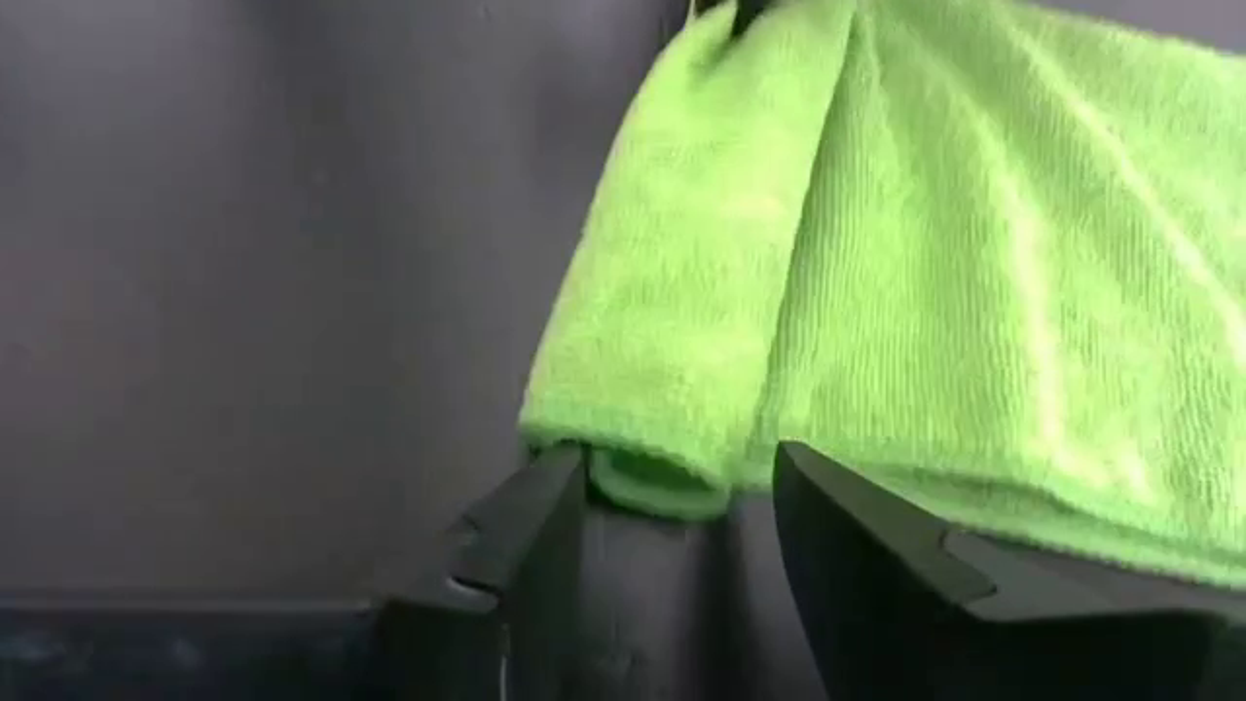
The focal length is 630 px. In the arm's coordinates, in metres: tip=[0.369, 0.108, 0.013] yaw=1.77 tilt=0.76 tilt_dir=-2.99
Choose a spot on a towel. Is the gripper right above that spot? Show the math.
Towel: at (855, 273)
Spot straight below the gripper: (687, 460)
Offset right in the picture ≈ 0.046 m
Offset up in the picture ≈ 0.053 m
Picture right, in the arm's axes = (cos(yaw), sin(yaw)) = (cos(1.77), sin(1.77)) = (-0.198, 0.980)
Picture up, in the arm's axes = (-sin(yaw), cos(yaw)) = (-0.980, -0.198)
Move = offset right × picture right + offset up × picture up = 0.046 × (-0.198, 0.980) + 0.053 × (-0.980, -0.198) = (-0.061, 0.035) m
Goal = tip + move = (0.369, 0.108) + (-0.061, 0.035) = (0.308, 0.143) m
Distance to move = √((-0.061)² + 0.035²) = 0.070 m
Lined up (within 0.02 m)? 0.070 ≥ 0.02, so no
